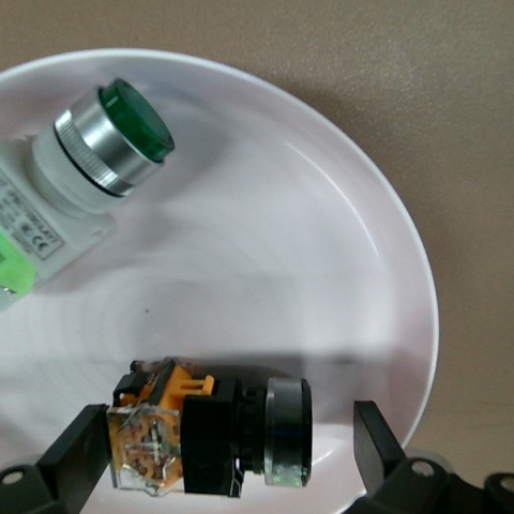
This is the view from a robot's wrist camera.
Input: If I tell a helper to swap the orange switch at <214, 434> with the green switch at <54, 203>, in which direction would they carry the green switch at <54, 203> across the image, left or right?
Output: Right
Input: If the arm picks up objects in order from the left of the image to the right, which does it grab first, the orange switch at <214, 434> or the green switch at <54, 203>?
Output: The green switch
